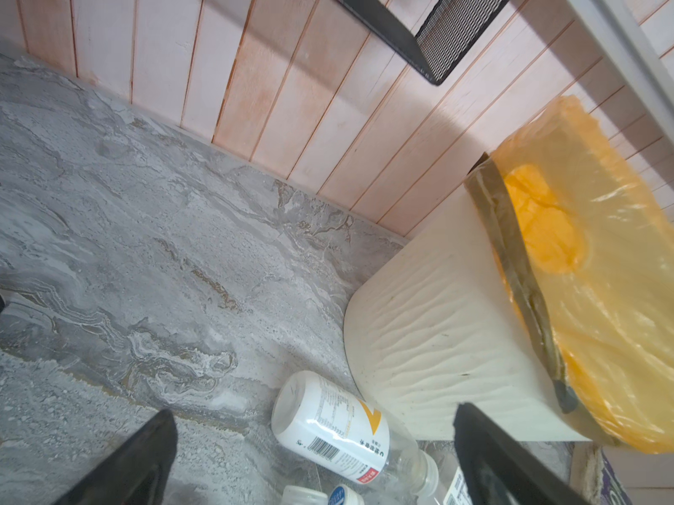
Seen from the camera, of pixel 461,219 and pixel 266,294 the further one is pixel 266,294.
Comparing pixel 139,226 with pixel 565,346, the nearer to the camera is pixel 565,346.
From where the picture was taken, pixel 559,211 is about 191 mm away.
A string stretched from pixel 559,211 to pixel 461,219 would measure 76 mm.
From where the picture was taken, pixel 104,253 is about 271 mm away.
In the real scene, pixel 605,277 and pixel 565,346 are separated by 48 mm, point to point.
